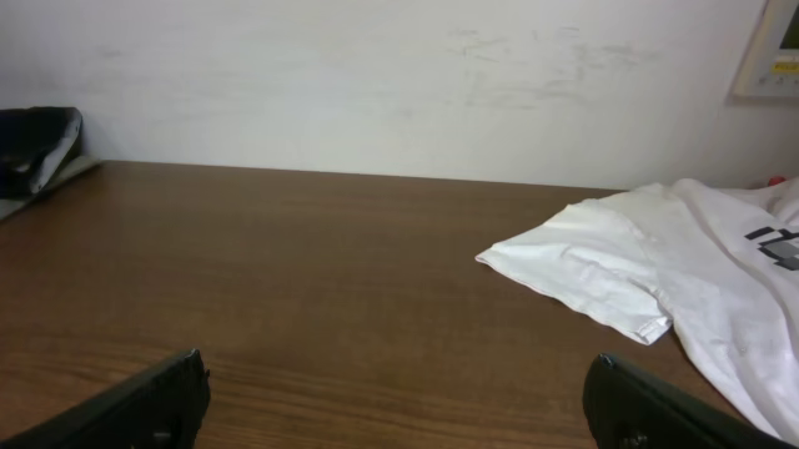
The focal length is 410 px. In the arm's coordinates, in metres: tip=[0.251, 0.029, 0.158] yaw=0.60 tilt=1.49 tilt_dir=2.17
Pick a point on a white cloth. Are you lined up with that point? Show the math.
White cloth: pixel (656, 255)
Where the gripper would land if lowered straight down: below the image
Gap right in the image ≈ 0.263 m
Gap up in the image ≈ 0.278 m
Image right, in the arm's axes = (cos(yaw), sin(yaw)) = (cos(0.60), sin(0.60)) = (0.825, 0.565)
Image up, in the arm's axes = (-sin(yaw), cos(yaw)) = (-0.565, 0.825)
Move = gap right × image right + gap up × image up = 0.263 × (0.825, 0.565) + 0.278 × (-0.565, 0.825) = (0.060, 0.378) m
New position = tip + move = (0.251, 0.029) + (0.060, 0.378) = (0.311, 0.407) m
Distance to move = √(0.060² + 0.378²) = 0.383 m
Lined up (within 0.02 m)? 0.383 ≥ 0.02, so no
